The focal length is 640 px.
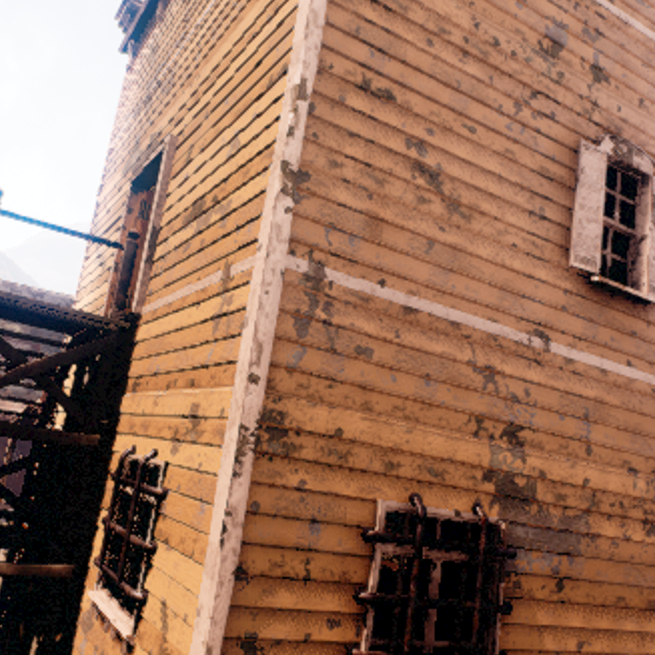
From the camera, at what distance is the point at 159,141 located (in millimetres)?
8794

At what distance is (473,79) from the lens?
6.34m

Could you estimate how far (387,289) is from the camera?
5456 millimetres

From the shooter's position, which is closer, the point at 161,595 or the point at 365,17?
the point at 161,595

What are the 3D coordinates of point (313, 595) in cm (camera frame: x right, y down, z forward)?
(-12, 200, 476)

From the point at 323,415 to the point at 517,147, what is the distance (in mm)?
3455

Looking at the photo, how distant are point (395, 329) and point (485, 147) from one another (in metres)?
2.11

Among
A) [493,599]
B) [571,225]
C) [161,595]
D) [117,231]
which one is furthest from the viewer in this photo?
[117,231]

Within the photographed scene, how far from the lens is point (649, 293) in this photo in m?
7.33

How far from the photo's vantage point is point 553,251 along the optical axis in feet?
21.9

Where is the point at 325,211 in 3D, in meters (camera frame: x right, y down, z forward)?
(-0.04, -0.93, 5.21)

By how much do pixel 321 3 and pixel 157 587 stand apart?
5.03 m

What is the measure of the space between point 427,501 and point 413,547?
390 millimetres

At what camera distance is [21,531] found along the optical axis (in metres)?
8.79

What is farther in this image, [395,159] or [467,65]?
[467,65]

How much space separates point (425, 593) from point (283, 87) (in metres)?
4.38

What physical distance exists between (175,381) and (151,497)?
1091 millimetres

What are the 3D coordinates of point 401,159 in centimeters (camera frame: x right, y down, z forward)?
(61, -146, 573)

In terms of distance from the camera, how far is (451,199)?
5.98m

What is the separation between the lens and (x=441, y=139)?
601cm

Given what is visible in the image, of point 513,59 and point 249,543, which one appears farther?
point 513,59

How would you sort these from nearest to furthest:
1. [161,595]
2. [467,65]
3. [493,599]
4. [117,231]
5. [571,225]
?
[161,595] < [493,599] < [467,65] < [571,225] < [117,231]

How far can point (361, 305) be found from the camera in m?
5.29
